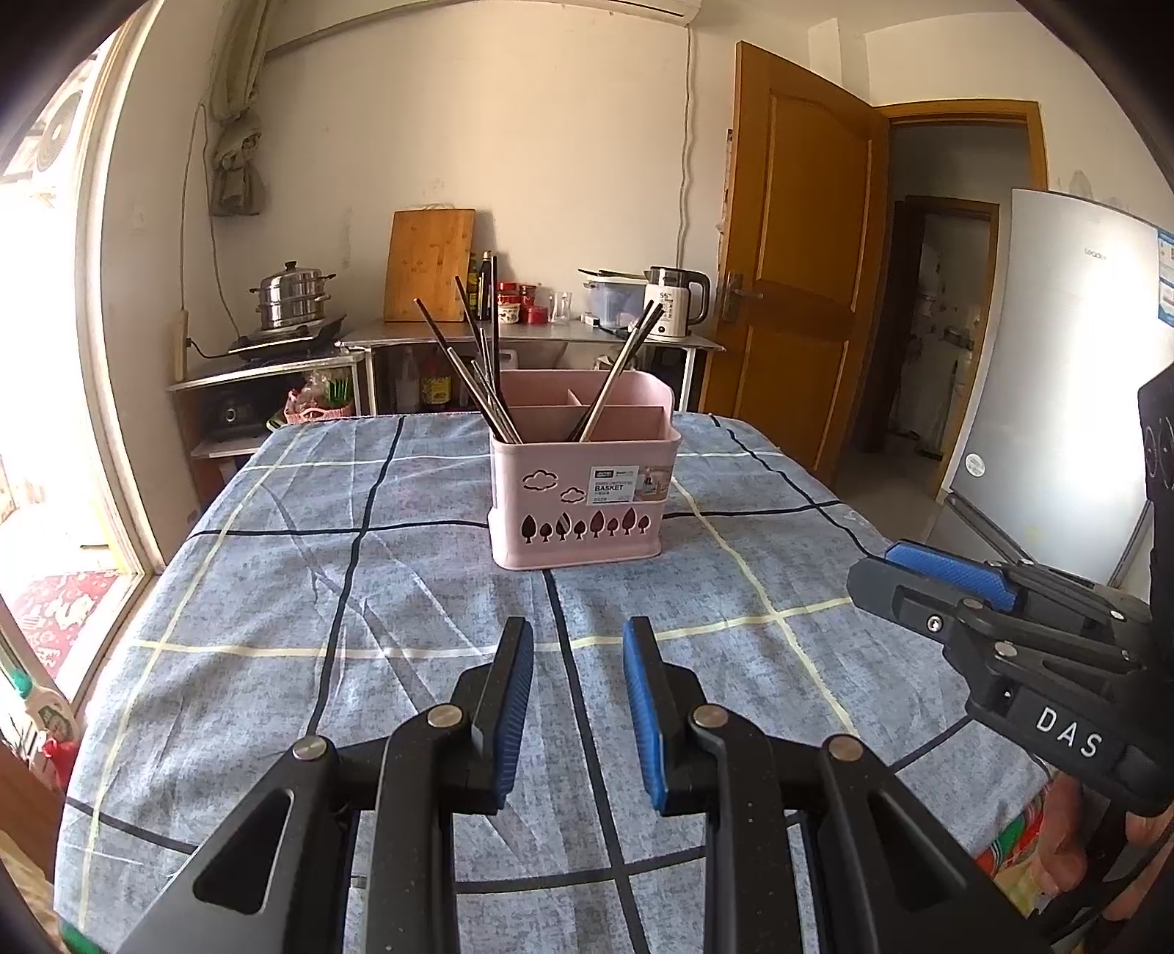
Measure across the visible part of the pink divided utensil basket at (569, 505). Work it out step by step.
Actual span ≈ 14.2 cm
Edge pixels: (491, 468), (671, 473)
Apparent span = √((671 - 491)² + (473 - 468)²) = 180 px
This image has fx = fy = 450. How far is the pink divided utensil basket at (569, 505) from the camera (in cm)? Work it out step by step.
Depth = focal length · actual span / apparent span = 450 · 14.2 / 180 = 35.5 cm
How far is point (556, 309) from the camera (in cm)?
153.9
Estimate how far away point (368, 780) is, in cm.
6.6
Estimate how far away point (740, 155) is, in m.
1.100
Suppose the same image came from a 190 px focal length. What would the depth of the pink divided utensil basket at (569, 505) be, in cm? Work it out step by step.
Depth = focal length · actual span / apparent span = 190 · 14.2 / 180 = 15.0 cm
